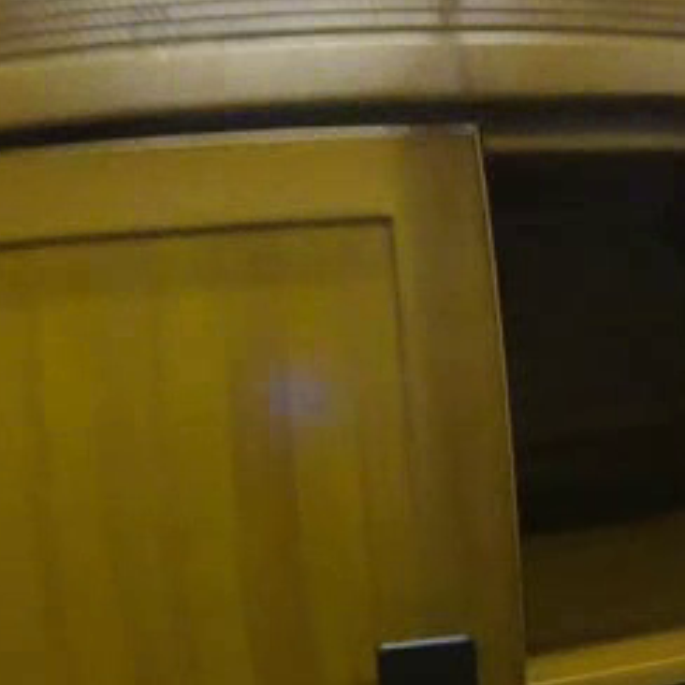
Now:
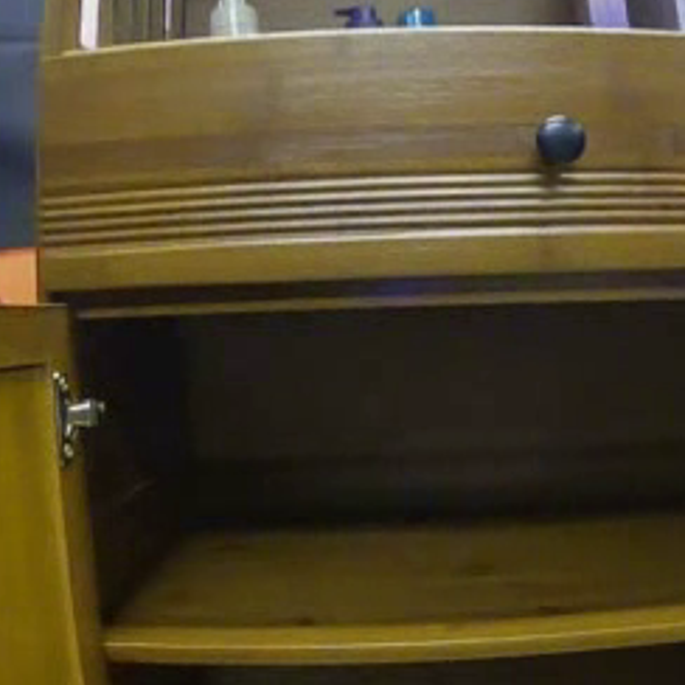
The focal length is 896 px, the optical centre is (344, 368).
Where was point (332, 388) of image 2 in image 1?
hidden
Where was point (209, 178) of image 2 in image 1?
out of view
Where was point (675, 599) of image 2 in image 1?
out of view
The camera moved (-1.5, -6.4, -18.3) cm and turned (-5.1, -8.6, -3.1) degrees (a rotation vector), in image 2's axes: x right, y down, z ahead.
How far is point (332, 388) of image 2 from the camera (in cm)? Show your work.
In image 1: hidden, so can't triangulate
Estimated depth ≈ 79.5 cm
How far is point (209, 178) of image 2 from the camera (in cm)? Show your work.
In image 1: out of view, so can't triangulate
Estimated depth ≈ 44.1 cm
